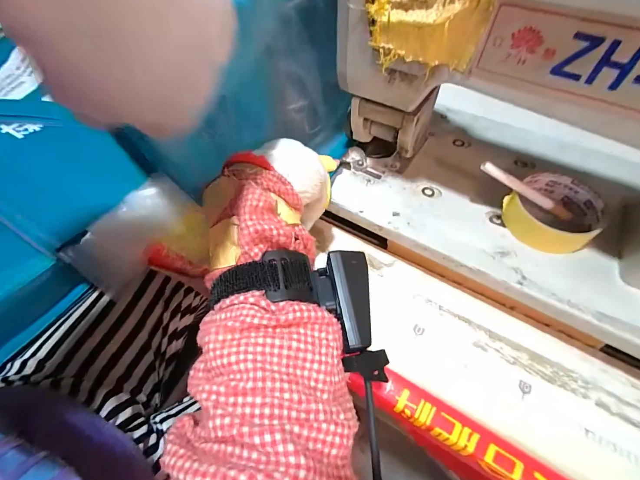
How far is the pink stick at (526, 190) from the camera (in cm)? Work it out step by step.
Endpoints: (481, 164), (571, 218)
Actual span ≈ 10.1 cm
Apparent span = √((571 - 481)² + (218 - 164)²) = 105 px
Focal length ≈ 310 px
Distance = focal length × actual span / apparent span = 310 × 10.1 / 105 = 29.8 cm
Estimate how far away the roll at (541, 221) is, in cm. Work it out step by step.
Endpoints: (501, 213), (605, 213)
Actual span ≈ 10.3 cm
Apparent span = 605 - 501 = 104 px
Distance = focal length × actual span / apparent span = 310 × 10.3 / 104 = 30.7 cm
